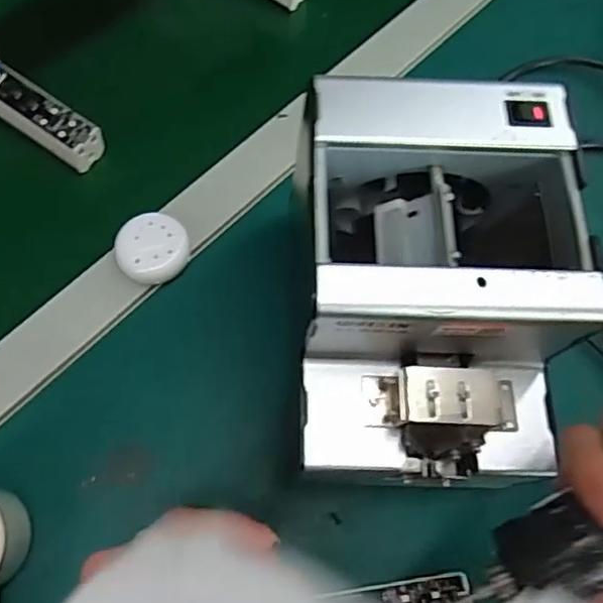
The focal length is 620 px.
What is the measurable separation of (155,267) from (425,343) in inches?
6.96

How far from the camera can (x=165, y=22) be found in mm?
517

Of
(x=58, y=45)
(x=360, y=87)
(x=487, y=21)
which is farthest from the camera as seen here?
(x=487, y=21)

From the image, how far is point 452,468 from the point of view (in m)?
0.318

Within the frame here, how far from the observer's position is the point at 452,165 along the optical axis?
0.326m

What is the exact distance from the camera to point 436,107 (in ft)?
0.986

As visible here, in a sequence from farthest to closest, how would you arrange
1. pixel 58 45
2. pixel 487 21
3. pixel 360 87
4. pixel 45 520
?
pixel 487 21
pixel 58 45
pixel 45 520
pixel 360 87

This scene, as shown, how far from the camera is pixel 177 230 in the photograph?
15.96 inches

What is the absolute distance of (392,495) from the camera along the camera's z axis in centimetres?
36.1

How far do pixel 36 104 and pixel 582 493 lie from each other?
1.318ft

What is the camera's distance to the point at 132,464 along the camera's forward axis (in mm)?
364

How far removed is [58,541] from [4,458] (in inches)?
2.26

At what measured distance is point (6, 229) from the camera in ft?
1.689

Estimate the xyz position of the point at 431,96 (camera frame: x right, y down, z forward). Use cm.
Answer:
(6.3, -10.0, 30.3)

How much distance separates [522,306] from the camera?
0.269 m

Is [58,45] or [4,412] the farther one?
[58,45]

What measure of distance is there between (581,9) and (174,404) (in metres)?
0.473

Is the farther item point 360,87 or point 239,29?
point 239,29

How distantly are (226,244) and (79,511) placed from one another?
0.187 metres

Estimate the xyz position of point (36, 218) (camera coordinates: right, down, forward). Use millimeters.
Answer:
(-228, -72, 517)

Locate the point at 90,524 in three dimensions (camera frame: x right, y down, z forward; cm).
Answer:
(-12.0, 12.6, 35.0)

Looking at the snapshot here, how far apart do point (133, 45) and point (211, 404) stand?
1.053 ft
